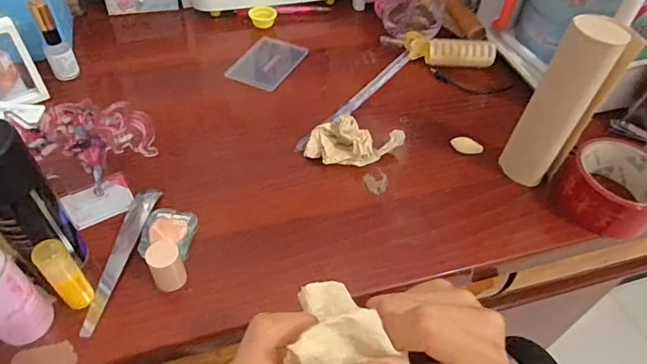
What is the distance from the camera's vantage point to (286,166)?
46.9cm

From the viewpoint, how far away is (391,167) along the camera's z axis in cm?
47.6

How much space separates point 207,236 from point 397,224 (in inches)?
7.01

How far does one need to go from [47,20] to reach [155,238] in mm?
285

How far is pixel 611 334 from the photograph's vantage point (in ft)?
3.97

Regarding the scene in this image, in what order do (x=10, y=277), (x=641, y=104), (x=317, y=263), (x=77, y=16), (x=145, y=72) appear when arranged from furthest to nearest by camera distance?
1. (x=145, y=72)
2. (x=77, y=16)
3. (x=641, y=104)
4. (x=317, y=263)
5. (x=10, y=277)

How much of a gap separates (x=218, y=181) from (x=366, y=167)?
151mm

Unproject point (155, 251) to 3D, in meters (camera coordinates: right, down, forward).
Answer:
(-0.128, 0.053, 0.351)

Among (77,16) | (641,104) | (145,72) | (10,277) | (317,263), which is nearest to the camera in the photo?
(10,277)

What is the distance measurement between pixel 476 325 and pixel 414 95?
1.234 ft

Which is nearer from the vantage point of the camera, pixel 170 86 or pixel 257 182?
pixel 257 182

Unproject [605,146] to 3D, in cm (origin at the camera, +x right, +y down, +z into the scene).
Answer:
(28.5, -3.6, 46.3)

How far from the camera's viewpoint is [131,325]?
36.1 cm

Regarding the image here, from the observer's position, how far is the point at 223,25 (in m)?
0.67

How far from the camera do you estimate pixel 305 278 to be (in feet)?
1.35

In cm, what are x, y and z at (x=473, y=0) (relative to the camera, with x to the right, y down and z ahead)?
(22.1, -26.5, 67.3)

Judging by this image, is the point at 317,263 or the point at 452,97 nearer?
the point at 317,263

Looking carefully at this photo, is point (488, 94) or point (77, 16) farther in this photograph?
point (77, 16)

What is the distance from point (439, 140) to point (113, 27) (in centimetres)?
48.6

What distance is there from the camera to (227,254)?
16.27 inches

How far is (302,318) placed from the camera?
20.4 cm

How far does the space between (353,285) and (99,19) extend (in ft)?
1.71

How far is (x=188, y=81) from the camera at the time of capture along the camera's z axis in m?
0.74
